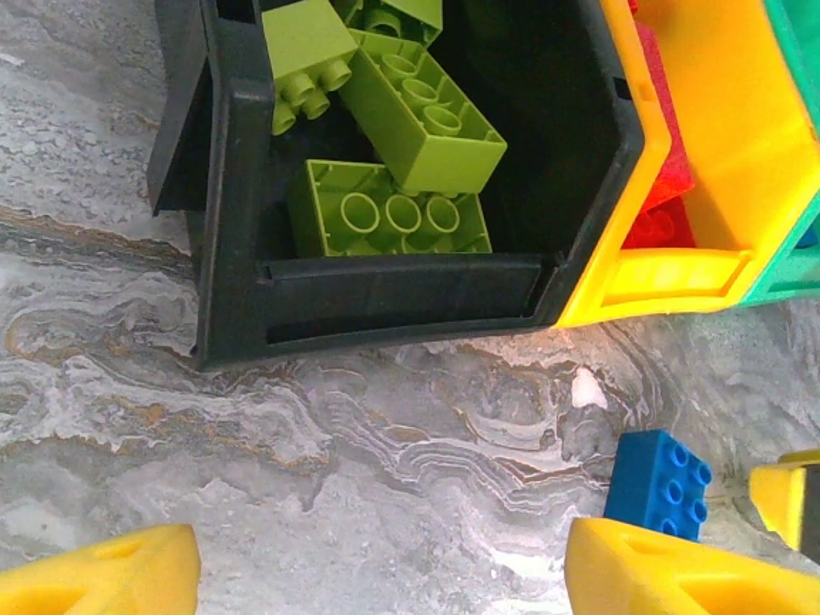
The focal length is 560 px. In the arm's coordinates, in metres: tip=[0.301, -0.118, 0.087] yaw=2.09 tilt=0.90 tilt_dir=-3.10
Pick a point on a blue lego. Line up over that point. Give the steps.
Blue lego: pixel (658, 486)
Where the gripper would land: (246, 543)
Offset right in the picture ≈ 0.155 m
Offset up in the picture ≈ 0.019 m
Picture right, in the arm's axes = (cos(yaw), sin(yaw)) = (cos(2.09), sin(2.09)) = (-0.496, 0.868)
Picture up, in the arm's axes = (-sin(yaw), cos(yaw)) = (-0.868, -0.496)
Move = offset right · picture right + offset up · picture up = 0.155 · (-0.496, 0.868) + 0.019 · (-0.868, -0.496) = (-0.093, 0.125) m
New position = tip + move = (0.301, -0.118) + (-0.093, 0.125) = (0.208, 0.007) m
Length of the move = √((-0.093)² + 0.125²) = 0.156 m
Lined up before moving (within 0.02 m)? 0.156 ≥ 0.02, so no
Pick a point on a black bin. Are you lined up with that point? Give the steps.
Black bin: pixel (379, 292)
Where the gripper would land: (246, 543)
Offset right in the picture ≈ 0.015 m
Offset up in the picture ≈ 0.060 m
Picture right, in the arm's axes = (cos(yaw), sin(yaw)) = (cos(2.09), sin(2.09)) = (-0.496, 0.868)
Picture up, in the arm's axes = (-sin(yaw), cos(yaw)) = (-0.868, -0.496)
Move = offset right · picture right + offset up · picture up = 0.015 · (-0.496, 0.868) + 0.060 · (-0.868, -0.496) = (-0.060, -0.017) m
New position = tip + move = (0.301, -0.118) + (-0.060, -0.017) = (0.241, -0.135) m
Length of the move = √((-0.060)² + (-0.017)²) = 0.062 m
Lined up (within 0.02 m)? 0.062 ≥ 0.02, so no
